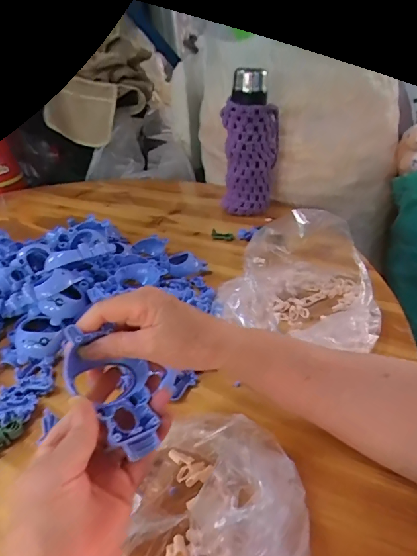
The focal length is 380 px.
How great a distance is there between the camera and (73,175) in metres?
1.39

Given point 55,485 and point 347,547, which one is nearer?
point 55,485

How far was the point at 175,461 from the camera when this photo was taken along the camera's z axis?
0.34 metres

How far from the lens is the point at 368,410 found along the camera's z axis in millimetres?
295

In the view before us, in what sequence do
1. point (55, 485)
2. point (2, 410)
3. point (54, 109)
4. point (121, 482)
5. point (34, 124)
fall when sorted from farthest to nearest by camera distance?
point (34, 124)
point (54, 109)
point (2, 410)
point (121, 482)
point (55, 485)

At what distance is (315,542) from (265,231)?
0.32 meters

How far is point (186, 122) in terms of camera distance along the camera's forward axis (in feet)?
4.31

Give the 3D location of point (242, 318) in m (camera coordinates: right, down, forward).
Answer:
(0.036, 0.043, 0.408)

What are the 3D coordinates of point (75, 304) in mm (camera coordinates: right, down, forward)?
(-169, 33, 491)

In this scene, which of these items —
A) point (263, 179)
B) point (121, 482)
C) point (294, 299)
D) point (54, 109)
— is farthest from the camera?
point (54, 109)

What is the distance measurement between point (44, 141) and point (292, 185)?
3.063ft

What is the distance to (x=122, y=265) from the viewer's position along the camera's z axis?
1.859ft

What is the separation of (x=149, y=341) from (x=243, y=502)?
0.456 ft

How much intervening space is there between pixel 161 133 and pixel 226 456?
62.15 inches

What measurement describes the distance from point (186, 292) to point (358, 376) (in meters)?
0.25

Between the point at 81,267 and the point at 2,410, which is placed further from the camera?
the point at 81,267

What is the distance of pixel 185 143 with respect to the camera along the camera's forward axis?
1.34 m

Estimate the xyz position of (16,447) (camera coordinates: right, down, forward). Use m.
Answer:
(-0.183, 0.162, 0.368)

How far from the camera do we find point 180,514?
299 millimetres

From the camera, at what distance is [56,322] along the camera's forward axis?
1.569 ft

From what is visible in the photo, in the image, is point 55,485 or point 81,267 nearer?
point 55,485

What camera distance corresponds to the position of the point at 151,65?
8.522ft

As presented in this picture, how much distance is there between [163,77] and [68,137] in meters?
1.68
